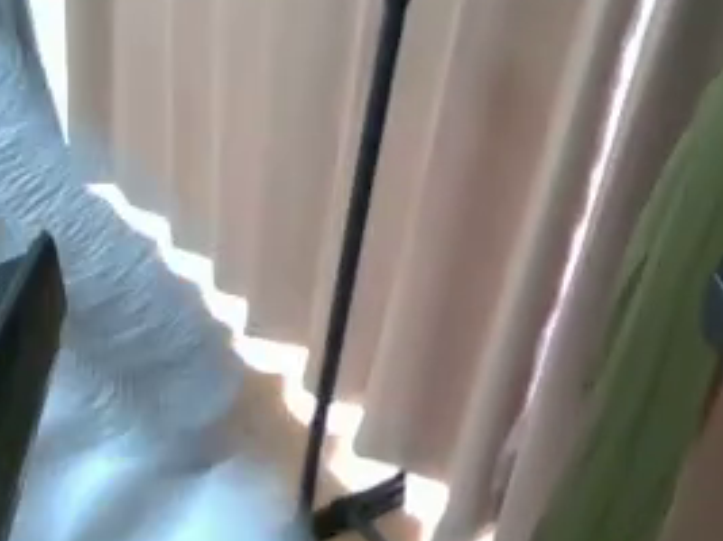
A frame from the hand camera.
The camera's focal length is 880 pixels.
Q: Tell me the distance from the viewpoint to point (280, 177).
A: 128.5 centimeters.
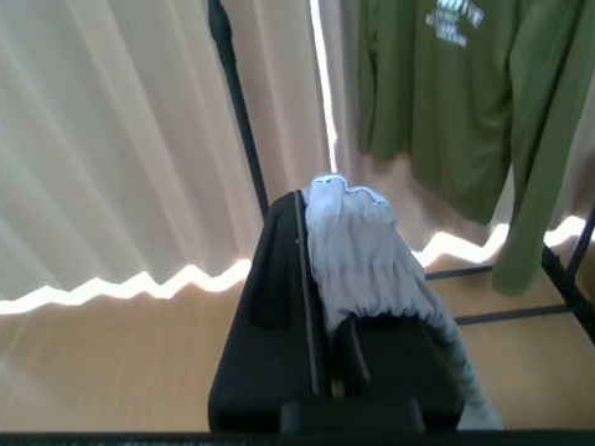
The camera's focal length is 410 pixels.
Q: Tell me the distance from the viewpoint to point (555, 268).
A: 116.2 centimeters.
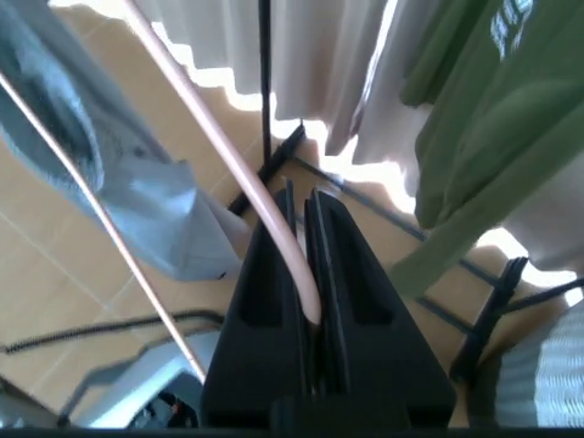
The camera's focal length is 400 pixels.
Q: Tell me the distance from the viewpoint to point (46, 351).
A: 102.2 centimeters.
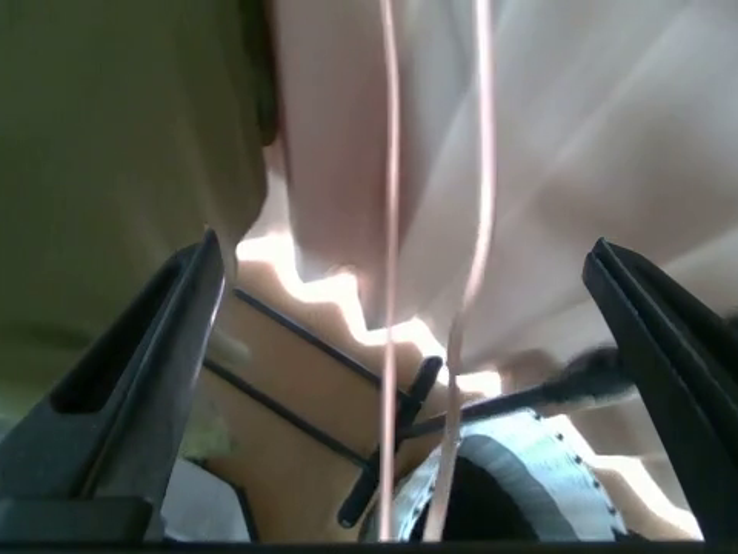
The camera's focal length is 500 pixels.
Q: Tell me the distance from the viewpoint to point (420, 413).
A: 108.5 centimeters.
